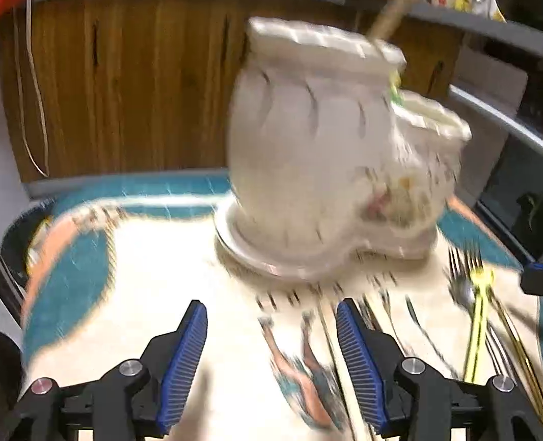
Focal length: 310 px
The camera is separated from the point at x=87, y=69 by 781mm.
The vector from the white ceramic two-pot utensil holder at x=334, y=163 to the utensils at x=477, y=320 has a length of 170mm.
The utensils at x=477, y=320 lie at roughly 195mm from the camera.
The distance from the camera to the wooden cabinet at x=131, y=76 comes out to 844mm.
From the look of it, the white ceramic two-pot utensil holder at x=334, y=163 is 149mm from the camera.
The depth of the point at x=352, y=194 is 165mm.
